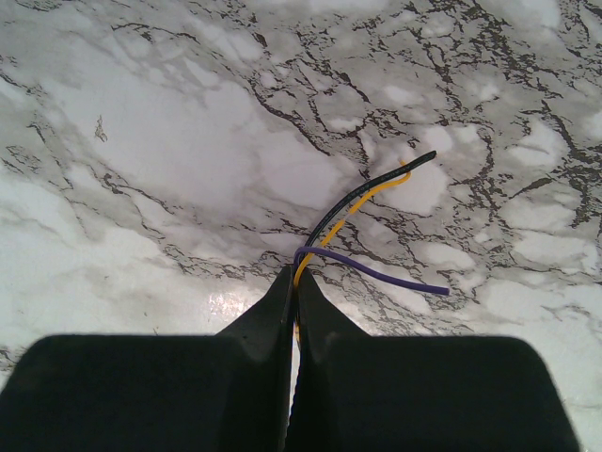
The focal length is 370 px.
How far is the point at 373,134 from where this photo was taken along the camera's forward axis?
0.132m

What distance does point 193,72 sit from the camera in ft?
0.423

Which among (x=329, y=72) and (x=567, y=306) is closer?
(x=329, y=72)

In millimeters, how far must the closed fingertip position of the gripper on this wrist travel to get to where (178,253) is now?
45

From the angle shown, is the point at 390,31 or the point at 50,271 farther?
the point at 50,271

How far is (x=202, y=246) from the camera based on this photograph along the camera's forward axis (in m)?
0.151

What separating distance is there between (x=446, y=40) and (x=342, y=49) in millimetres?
34

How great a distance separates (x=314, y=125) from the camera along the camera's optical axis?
13.2cm

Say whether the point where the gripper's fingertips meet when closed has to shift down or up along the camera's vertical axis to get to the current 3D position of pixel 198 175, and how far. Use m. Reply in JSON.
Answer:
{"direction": "up", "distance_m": 0.038}

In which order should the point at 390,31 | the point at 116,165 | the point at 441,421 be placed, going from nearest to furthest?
the point at 441,421
the point at 390,31
the point at 116,165

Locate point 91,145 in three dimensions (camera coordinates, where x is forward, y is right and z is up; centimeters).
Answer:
(14.0, -8.0, 3.1)

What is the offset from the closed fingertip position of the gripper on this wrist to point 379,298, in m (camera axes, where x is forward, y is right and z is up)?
(0.003, 0.039, -0.011)

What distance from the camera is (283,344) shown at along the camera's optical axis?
2.91 inches

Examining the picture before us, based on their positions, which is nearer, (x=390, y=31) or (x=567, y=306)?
(x=390, y=31)

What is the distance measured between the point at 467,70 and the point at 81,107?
138 mm

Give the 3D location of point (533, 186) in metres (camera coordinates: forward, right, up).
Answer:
(0.134, 0.085, 0.015)

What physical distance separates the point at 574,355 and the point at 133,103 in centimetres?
20.5

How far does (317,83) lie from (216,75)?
1.39 inches

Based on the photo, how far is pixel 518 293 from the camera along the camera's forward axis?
0.148m

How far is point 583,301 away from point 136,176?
0.606 ft

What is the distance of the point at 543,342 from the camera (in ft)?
0.505

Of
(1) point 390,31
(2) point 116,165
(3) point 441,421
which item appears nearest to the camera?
(3) point 441,421

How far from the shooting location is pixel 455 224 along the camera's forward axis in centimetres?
14.0

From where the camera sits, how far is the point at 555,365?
0.516 feet

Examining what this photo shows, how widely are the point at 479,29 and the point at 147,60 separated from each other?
0.369 feet

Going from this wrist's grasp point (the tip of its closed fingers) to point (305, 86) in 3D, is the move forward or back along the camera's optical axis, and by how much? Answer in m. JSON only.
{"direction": "back", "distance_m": 0.022}

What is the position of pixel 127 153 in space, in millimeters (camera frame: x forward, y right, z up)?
(140, -66, 28)
